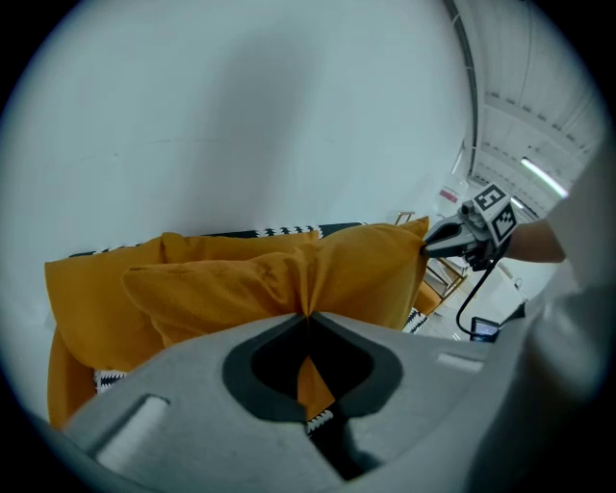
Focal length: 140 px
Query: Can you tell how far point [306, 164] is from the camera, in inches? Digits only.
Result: 20.2
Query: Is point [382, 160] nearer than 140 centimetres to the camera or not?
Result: Yes
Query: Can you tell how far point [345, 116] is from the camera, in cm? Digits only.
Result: 45.5
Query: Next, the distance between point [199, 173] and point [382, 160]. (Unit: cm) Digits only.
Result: 87.5
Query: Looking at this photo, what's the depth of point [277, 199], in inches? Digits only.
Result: 21.1
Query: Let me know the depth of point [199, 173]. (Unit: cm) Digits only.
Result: 33.4
